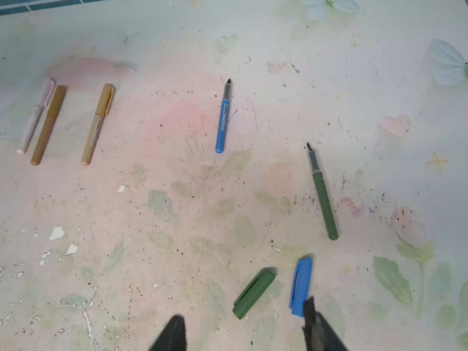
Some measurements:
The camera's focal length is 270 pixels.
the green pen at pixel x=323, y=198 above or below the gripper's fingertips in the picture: Above
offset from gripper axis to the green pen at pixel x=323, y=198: 4.1 inches right, then 3.3 inches down
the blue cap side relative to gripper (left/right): Right
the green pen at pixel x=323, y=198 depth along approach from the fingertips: 8.6 inches
